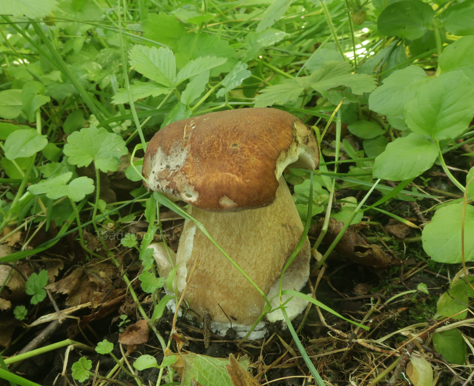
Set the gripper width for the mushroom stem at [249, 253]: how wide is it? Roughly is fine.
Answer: 8 centimetres
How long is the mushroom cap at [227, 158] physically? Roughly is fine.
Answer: 9 centimetres
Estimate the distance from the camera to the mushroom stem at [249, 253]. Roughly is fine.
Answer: 22 centimetres
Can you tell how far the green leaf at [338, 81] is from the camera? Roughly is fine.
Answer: 25 centimetres
